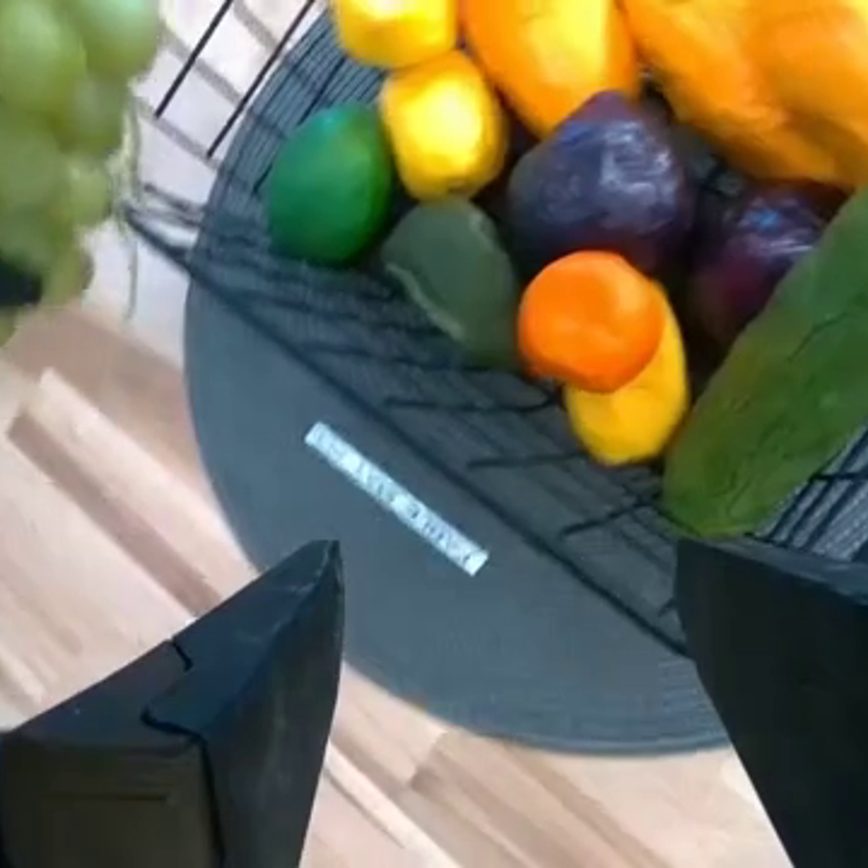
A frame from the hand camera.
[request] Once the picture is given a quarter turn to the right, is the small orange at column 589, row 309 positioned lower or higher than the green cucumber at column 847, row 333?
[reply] Higher
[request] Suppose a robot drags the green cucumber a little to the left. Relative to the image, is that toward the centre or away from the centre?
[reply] Toward the centre
